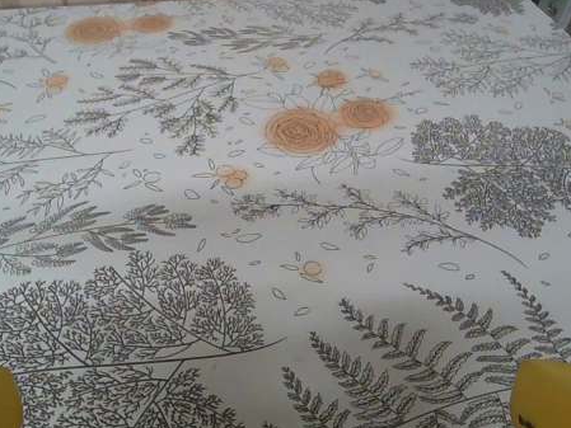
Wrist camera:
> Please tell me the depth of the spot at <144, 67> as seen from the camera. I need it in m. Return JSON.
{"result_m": 0.31}
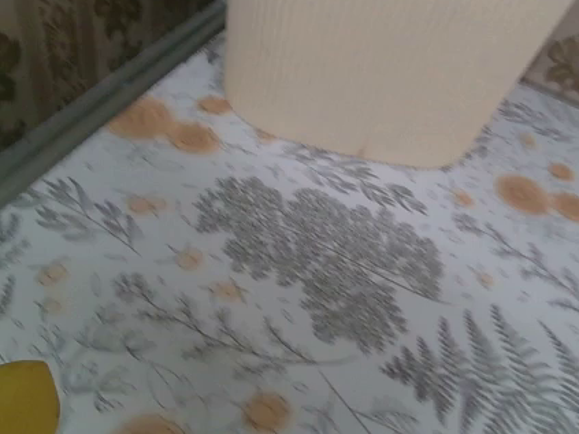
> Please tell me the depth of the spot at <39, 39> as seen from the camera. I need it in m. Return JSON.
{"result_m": 0.37}
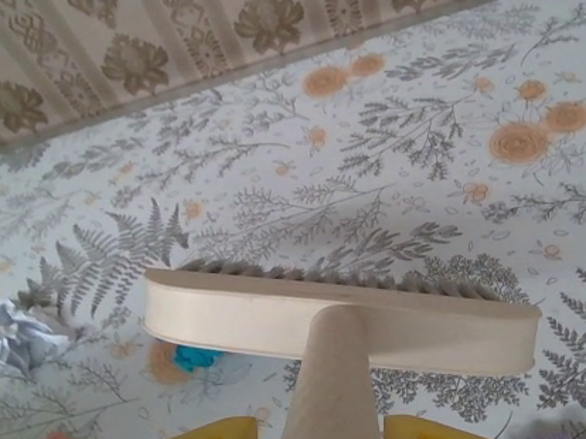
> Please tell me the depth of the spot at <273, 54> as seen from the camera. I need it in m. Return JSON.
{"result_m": 0.56}
